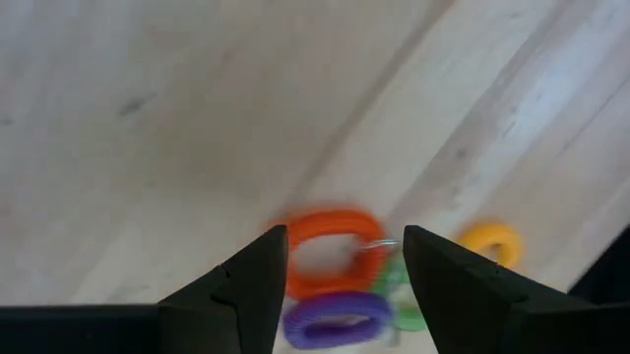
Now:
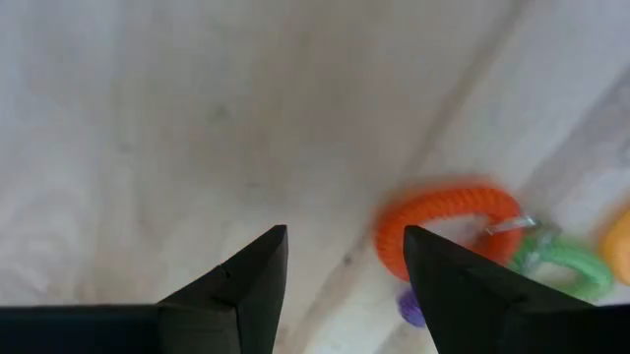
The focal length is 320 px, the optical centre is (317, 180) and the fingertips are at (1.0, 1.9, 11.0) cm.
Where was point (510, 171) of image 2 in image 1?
[378, 201]
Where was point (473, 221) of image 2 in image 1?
[350, 242]
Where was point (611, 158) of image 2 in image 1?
[444, 201]
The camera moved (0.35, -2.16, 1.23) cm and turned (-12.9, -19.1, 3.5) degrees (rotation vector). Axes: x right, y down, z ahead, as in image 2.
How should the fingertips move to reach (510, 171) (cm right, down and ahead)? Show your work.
Same point in image 1: (378, 201)
Lens distortion: small
Corrected for the turn = (378, 201) rotated by (12.9, 19.1, -3.5) degrees = (502, 118)
Parallax in y = 118 − 171 = -53 px
Pixels from centre = 118 − 180 = -62 px
Depth = (focal length × move down − pixels from centre × move ahead) ÷ parallax = (320 × (-2.16) − (-62) × 1.23) ÷ (-53) = (-691.2 − (-76.26)) ÷ (-53) = -614.94 ÷ (-53) = 11.6 cm
Right of the camera = (x − centre x) × depth ÷ focal length = (510 − 317) × 11.6 ÷ 320 = 7.0 cm
Down from the camera = (y − centre y) × depth ÷ focal length = (171 − 180) × 11.6 ÷ 320 = -0.3 cm
From the fingertips = (right, down, depth) − fingertips = (7.0, -0.3, 11.6) − (1.0, 1.9, 11.0) = (6.0, -2.2, 0.6) cm
Between the fingers? no
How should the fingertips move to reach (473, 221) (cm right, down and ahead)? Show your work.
Same point in image 1: (350, 242)
Lens distortion: small
Corrected for the turn = (350, 242) rotated by (12.9, 19.1, -3.5) degrees = (467, 165)
Parallax in y = 165 − 221 = -56 px
Pixels from centre = 165 − 180 = -15 px
Depth = (focal length × move down − pixels from centre × move ahead) ÷ parallax = (320 × (-2.16) − (-15) × 1.23) ÷ (-56) = (-691.2 − (-18.45)) ÷ (-56) = -672.75 ÷ (-56) = 12.0 cm
Right of the camera = (x − centre x) × depth ÷ focal length = (473 − 317) × 12.0 ÷ 320 = 5.8 cm
Down from the camera = (y − centre y) × depth ÷ focal length = (221 − 180) × 12.0 ÷ 320 = 1.5 cm
From the fingertips = (right, down, depth) − fingertips = (5.8, 1.5, 12.0) − (1.0, 1.9, 11.0) = (4.8, -0.4, 1.0) cm
Between the fingers? maybe
